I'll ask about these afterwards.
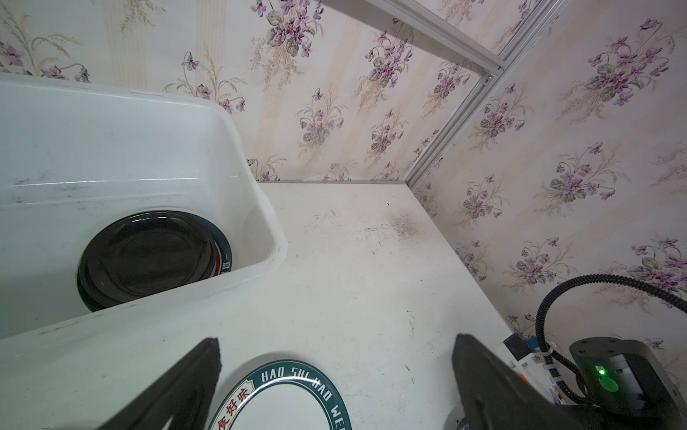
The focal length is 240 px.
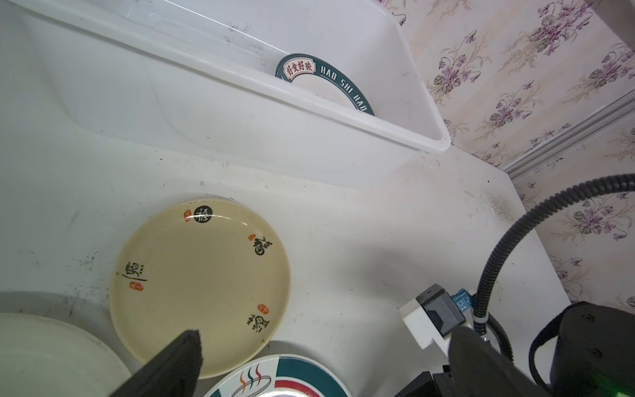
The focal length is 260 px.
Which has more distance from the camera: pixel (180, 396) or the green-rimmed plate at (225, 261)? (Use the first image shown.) the green-rimmed plate at (225, 261)
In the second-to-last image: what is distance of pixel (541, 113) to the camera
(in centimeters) around 59.6 centimeters
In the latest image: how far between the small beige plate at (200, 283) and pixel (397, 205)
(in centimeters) around 32.7 centimeters
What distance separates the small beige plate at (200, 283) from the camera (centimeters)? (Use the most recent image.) around 24.5 centimeters
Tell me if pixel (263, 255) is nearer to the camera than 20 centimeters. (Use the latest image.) no
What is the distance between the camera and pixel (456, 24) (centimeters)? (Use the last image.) around 50.0 centimeters
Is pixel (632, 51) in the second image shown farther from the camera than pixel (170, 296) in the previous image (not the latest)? yes
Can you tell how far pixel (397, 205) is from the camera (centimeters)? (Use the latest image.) around 44.4 centimeters
